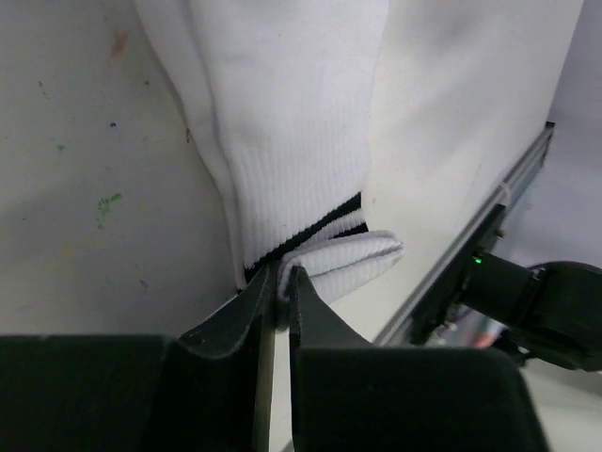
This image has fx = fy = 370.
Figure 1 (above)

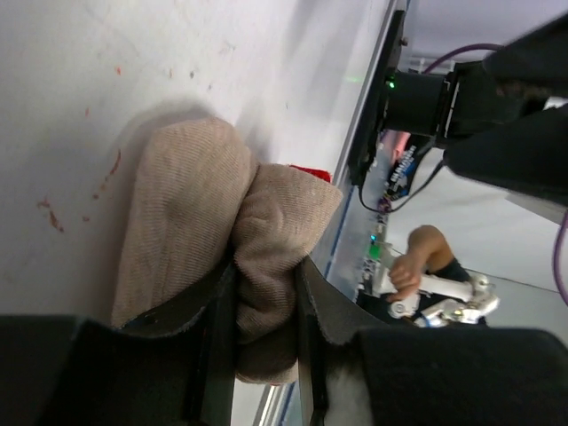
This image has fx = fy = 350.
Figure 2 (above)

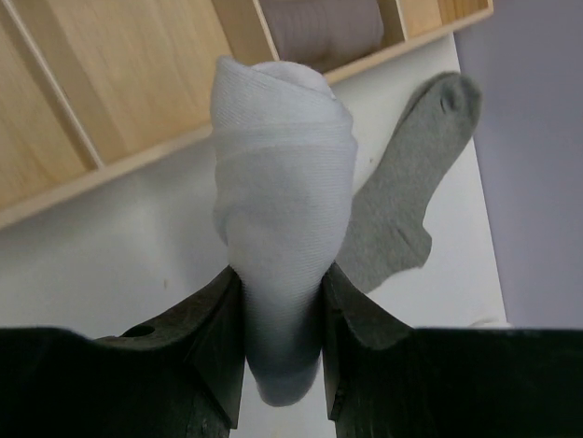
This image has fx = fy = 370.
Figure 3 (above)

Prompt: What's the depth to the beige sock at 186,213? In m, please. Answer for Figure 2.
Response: 0.098 m

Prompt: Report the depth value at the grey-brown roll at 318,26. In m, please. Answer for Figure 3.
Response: 0.219 m

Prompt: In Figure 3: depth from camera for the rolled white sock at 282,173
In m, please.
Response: 0.103 m

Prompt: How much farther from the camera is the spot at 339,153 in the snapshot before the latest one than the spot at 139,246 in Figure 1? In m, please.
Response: 0.198 m

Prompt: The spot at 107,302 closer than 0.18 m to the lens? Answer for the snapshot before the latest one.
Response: yes

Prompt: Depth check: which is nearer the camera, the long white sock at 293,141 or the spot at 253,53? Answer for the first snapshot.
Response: the spot at 253,53

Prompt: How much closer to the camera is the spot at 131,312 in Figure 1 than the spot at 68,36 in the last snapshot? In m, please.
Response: 0.079 m

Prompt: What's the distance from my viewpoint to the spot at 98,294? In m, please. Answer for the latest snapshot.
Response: 0.220 m

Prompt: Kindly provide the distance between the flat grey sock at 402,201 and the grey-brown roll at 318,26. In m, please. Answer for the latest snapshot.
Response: 0.174 m

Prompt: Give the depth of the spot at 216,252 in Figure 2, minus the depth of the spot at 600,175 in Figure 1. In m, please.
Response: -0.415 m

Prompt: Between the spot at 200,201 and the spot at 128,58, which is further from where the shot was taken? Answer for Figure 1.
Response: the spot at 200,201

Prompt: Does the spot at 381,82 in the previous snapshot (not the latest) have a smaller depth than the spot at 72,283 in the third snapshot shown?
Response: no

